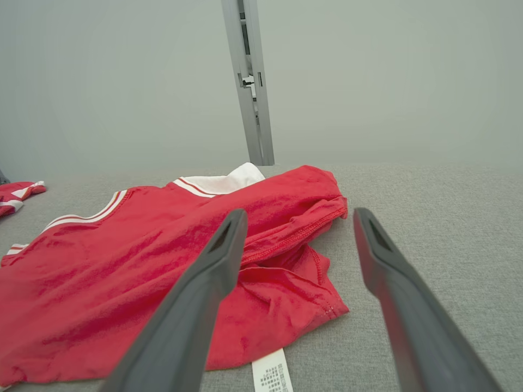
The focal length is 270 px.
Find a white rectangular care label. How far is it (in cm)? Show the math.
Pixel: (269, 368)
Edges: (253, 377), (287, 369)
Size in the image = sqrt((287 - 253)^2 + (377 - 369)^2) = 35 px
Real size: about 2.5 cm
Depth = focal length * real size / size in the image = 270 * 2.5 / 35 = 19.3 cm
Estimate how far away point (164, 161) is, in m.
0.860
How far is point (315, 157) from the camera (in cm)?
79.9
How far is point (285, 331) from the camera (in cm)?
20.4
